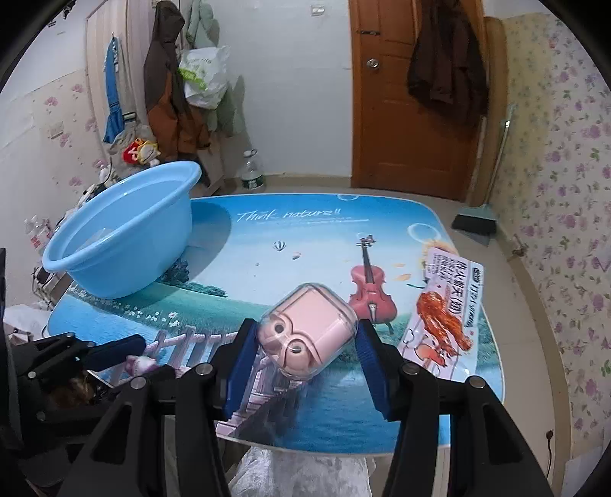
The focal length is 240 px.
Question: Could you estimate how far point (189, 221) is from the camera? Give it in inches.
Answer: Its depth is about 10.7in.

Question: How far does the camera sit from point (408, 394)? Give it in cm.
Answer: 6.6cm or so.

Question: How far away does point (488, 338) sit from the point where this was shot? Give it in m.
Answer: 0.162m or so.

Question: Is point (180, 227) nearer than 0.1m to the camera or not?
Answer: no

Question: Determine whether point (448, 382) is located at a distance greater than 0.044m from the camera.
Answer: yes

